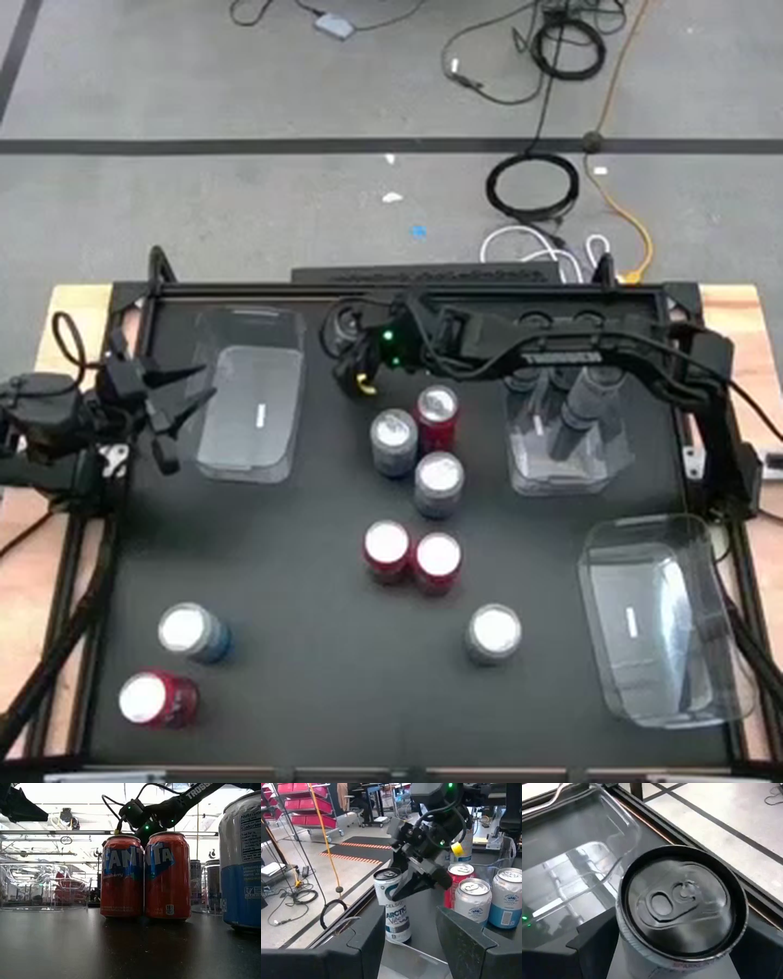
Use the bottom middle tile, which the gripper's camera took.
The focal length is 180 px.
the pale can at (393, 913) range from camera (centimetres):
33
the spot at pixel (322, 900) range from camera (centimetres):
207
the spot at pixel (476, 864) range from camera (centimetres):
61
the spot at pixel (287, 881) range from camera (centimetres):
248
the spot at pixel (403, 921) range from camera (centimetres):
34
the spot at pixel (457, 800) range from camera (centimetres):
28
